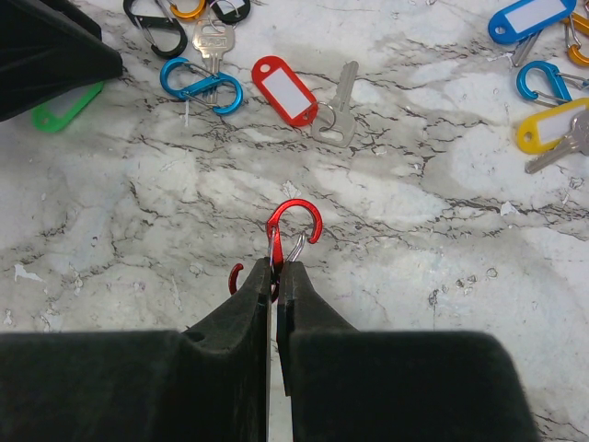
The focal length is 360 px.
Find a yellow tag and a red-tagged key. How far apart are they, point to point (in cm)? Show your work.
Yellow tag: pixel (543, 129), depth ≈ 20.2 cm
Red-tagged key: pixel (274, 78), depth ≈ 21.0 cm
Gap across the image ≈ 15.5 cm
Depth gap = 21.0 − 20.2 = 0.8 cm
Total distance = √(gap across the image² + depth gap²) = √(15.5² + 0.8²) = 15.5 cm
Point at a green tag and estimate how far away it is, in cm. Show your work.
Location: (51, 115)
Opposite edges: (33, 125), (96, 95)
Apparent size = √((96 − 33)² + (125 − 95)²) = 70 px
Real size ≈ 4.1 cm
Depth = focal length × real size ÷ apparent size = 360 × 4.1 ÷ 70 = 21.1 cm
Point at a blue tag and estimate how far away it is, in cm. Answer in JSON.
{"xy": [526, 17], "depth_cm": 20.9}
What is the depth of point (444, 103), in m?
0.210
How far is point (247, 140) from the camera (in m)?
0.209
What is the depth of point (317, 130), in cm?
20.7
